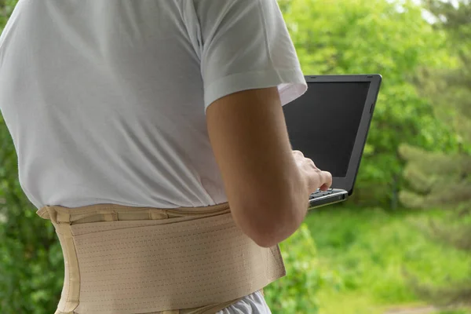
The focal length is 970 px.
[request] How far does the camera sit from the laptop near (334, 128), in feet?
[reply] Approximately 5.9 feet
